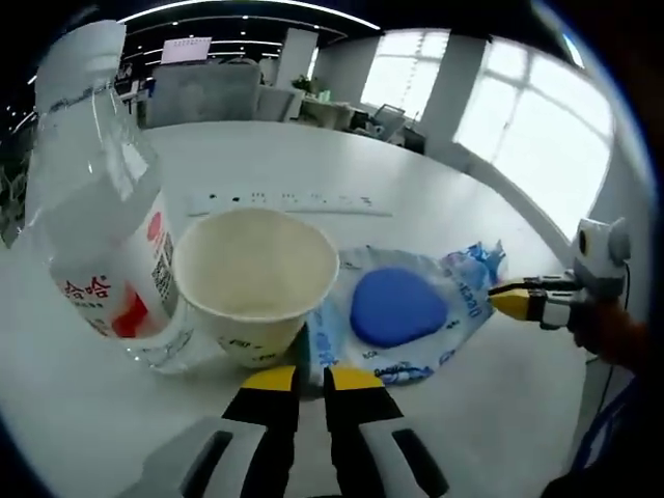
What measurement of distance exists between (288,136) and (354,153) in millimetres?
170

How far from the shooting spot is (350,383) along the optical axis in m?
0.089

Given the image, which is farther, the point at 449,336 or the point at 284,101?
the point at 284,101

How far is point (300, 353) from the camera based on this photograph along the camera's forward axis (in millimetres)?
142

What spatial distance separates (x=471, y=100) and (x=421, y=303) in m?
2.927

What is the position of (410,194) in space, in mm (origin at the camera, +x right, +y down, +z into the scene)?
(157, -123, 367)

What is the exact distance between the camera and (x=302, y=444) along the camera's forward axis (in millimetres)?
107

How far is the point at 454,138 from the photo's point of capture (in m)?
2.080

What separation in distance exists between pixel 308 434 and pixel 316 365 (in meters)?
0.051

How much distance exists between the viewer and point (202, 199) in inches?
9.98

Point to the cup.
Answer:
[255,282]

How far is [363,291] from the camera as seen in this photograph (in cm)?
18.5

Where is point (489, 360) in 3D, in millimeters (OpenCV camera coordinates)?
(174, 104, 166)

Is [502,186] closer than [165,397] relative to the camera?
No

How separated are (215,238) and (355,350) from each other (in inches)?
5.02

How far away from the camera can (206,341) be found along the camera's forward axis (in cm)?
14.2

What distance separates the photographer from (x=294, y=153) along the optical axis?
1.317 ft

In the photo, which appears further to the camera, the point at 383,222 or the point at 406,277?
the point at 383,222
